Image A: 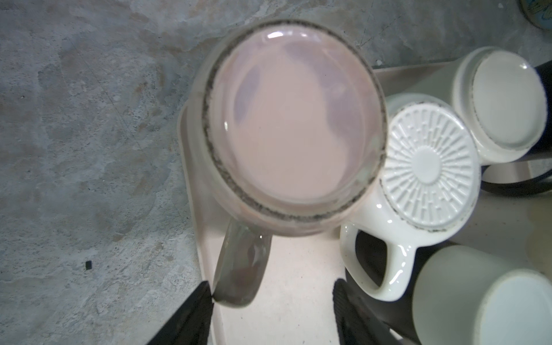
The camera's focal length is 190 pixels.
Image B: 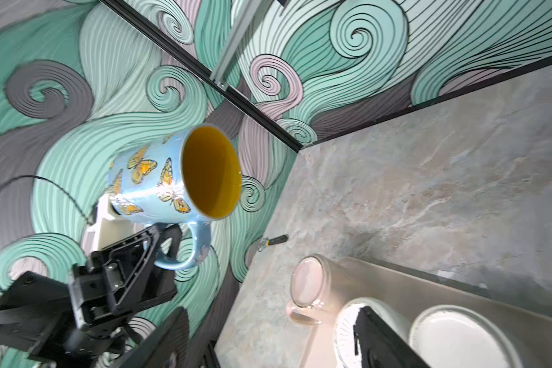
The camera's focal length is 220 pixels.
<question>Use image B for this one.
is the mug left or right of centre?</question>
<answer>left</answer>
